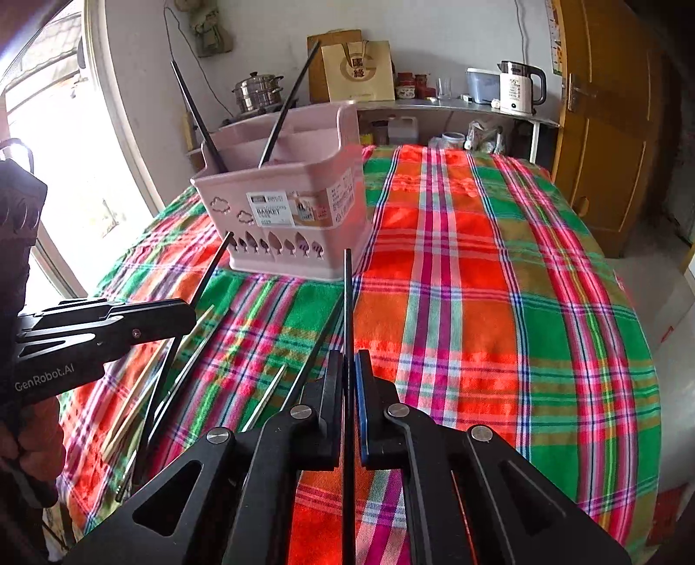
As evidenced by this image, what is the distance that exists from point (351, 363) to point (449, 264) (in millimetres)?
156

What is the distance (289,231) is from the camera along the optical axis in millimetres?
217

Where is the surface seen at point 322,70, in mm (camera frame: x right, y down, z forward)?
(-128, -1215, 1090)

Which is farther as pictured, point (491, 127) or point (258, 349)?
point (491, 127)

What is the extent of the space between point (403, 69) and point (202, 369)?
1567mm

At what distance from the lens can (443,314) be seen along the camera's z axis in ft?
0.63

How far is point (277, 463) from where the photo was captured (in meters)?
0.06

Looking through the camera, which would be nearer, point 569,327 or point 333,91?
point 569,327

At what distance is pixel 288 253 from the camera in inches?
9.39

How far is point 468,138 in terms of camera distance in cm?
112.0

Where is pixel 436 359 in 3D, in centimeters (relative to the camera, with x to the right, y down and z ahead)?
(6.1, 4.6, 17.0)

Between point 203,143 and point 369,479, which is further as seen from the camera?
point 203,143

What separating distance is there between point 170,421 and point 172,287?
6.66 inches

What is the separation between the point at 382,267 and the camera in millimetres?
237

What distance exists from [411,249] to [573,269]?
175 millimetres

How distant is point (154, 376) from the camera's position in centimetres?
19.0

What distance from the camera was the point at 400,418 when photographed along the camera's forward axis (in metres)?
0.07
